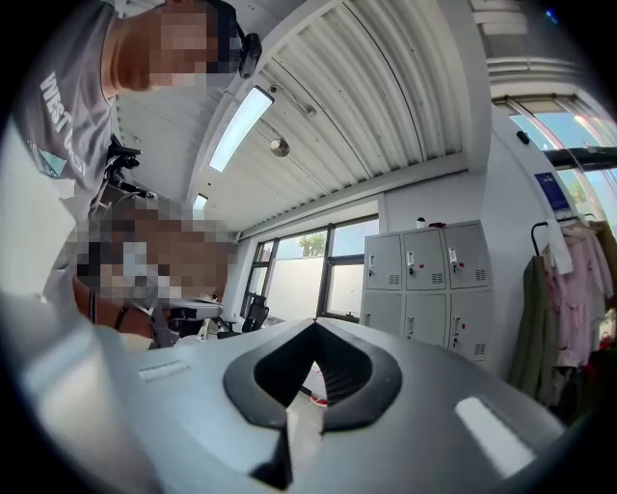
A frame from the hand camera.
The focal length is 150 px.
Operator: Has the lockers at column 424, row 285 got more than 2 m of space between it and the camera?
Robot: No
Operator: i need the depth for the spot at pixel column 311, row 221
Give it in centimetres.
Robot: 266.5
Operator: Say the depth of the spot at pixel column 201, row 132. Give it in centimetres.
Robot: 138.1
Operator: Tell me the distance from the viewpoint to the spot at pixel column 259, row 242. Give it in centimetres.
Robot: 456.1
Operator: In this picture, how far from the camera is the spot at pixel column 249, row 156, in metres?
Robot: 1.804
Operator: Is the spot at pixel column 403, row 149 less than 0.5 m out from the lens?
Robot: No
